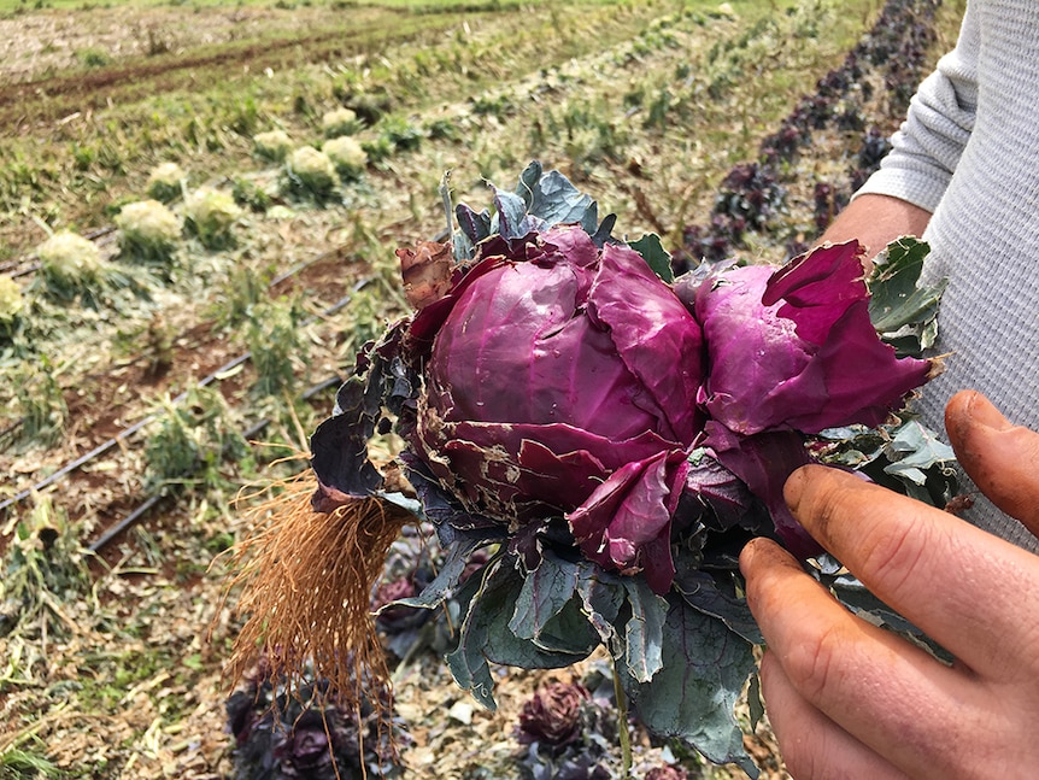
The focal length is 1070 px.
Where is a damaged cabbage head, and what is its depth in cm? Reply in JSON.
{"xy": [616, 394], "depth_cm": 44.9}
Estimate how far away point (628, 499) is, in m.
0.425
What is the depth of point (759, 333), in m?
0.444
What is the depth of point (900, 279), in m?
0.505
